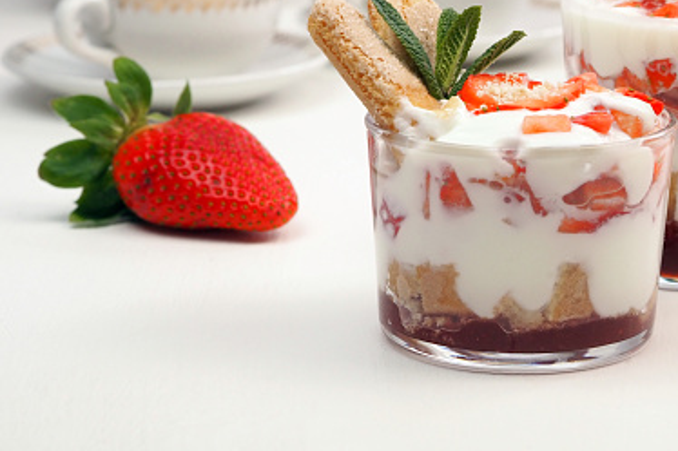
So how far away from us is the spot at (573,339) in this picture? Report lengths in cm. No need to be exact. Answer: 62 cm
Is the white teacup at (173,13) further back in the scene than the fresh whole strawberry at (165,163)? True or false? Answer: true
What's the distance from my viewpoint to the spot at (227,252)? Report lengths in cm. No need to be exact. Answer: 71 cm
Q: distance between the white teacup at (173,13) and the fresh whole strawberry at (165,163)? Report lengths in cm. No need to be exact. Answer: 17 cm
I need the actual distance from the spot at (546,120) to the spot at (573,339), not the on-screen one. Report lengths in cm. No need to be exact. Answer: 7 cm
What's the distance from my viewpoint to the spot at (546,120)? Report lengths in cm. No need to be exact. Answer: 61 cm
Need depth of the spot at (464,205) from the camera. Report lengths in cm. No need to be exact. Answer: 61 cm
